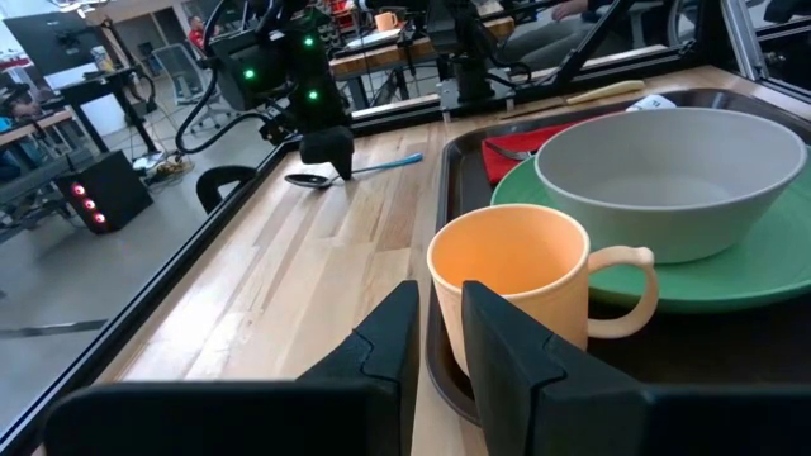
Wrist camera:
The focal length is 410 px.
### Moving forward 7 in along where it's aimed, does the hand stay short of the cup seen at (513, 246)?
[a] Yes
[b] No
b

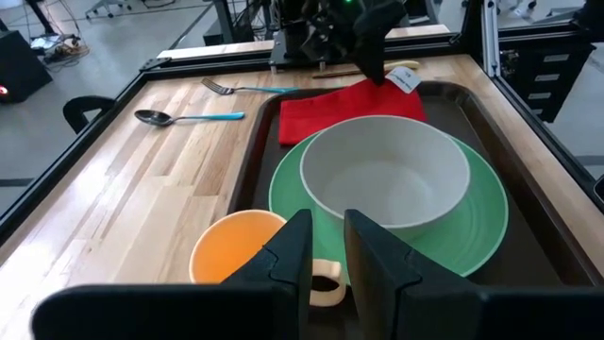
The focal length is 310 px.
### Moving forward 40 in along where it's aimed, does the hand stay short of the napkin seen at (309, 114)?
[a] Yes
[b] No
b

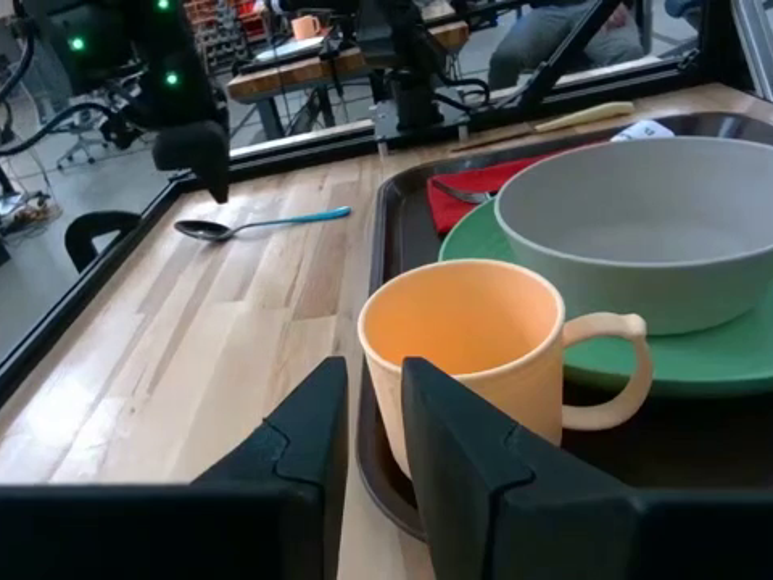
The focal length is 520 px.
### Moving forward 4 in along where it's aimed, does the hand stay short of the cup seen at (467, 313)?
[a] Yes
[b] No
a

